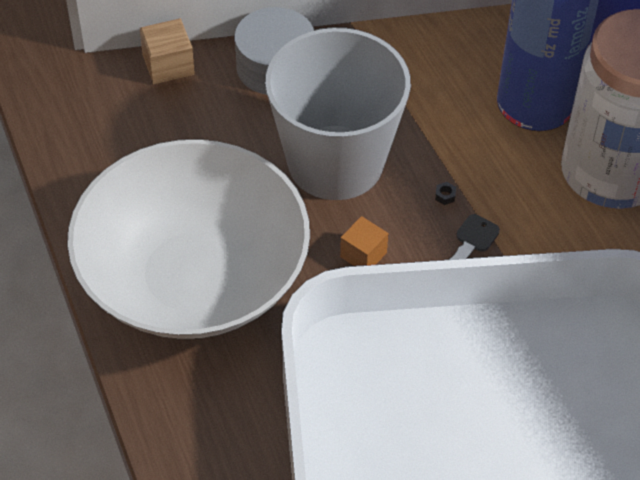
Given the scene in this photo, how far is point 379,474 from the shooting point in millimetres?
869

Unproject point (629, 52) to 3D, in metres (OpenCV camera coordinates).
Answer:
(0.184, -0.111, 0.901)

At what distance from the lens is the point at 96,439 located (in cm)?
180.1

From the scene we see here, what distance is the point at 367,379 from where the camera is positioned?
90.6 centimetres

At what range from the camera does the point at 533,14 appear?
938 millimetres

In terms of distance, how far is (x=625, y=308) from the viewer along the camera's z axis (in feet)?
3.076

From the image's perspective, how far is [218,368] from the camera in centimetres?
91.3

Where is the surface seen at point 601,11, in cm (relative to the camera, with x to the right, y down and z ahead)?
(19.3, -15.6, 103.8)

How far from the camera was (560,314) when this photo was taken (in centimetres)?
93.4

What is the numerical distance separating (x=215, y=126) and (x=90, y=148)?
3.34 inches

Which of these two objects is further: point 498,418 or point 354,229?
point 354,229

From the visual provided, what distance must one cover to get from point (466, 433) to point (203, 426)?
0.154 meters

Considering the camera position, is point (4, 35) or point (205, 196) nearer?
point (205, 196)

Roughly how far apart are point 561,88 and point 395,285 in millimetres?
184

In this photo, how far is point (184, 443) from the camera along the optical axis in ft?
2.898

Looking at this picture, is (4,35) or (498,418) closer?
(498,418)

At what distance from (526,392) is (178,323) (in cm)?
21.4
